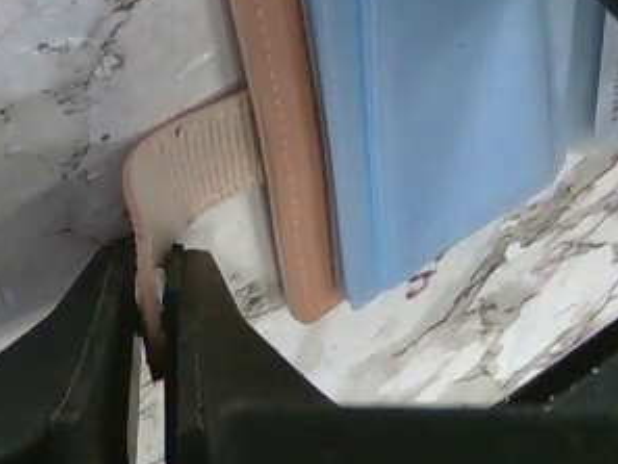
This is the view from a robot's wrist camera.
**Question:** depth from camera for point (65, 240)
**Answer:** 14.0 centimetres

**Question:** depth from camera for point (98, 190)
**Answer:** 13.8 centimetres

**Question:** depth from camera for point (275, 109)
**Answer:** 14.4 centimetres

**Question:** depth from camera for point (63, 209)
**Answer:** 13.6 centimetres

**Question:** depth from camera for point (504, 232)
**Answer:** 23.0 centimetres

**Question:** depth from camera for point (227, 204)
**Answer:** 15.8 centimetres

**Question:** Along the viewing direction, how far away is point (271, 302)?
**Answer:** 18.5 centimetres

